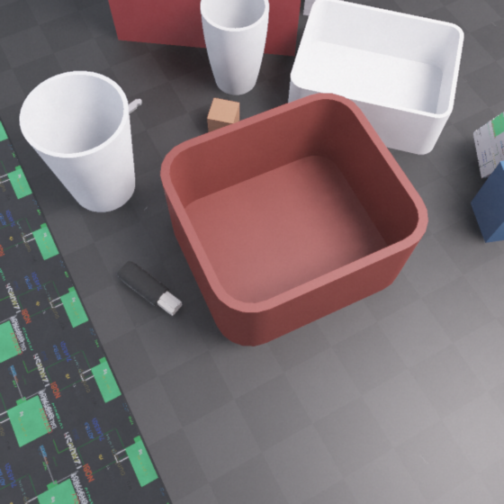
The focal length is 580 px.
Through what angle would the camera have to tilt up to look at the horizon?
65 degrees
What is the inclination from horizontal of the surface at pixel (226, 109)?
0 degrees
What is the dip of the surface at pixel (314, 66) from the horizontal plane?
0 degrees
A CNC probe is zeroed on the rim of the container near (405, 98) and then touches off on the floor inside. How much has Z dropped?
4.9 cm
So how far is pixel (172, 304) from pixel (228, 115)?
17.7 cm
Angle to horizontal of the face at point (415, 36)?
90 degrees
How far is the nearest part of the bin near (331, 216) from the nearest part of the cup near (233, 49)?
7.5 cm
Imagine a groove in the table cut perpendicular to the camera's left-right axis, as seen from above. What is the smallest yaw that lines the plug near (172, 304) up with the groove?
54 degrees
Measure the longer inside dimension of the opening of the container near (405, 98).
13.1 cm
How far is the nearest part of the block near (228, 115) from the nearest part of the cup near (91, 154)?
7.4 cm
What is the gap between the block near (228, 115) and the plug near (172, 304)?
14.3 cm
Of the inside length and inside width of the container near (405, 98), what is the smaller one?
10.2 cm
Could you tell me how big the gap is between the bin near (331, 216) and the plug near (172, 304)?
1.8 cm
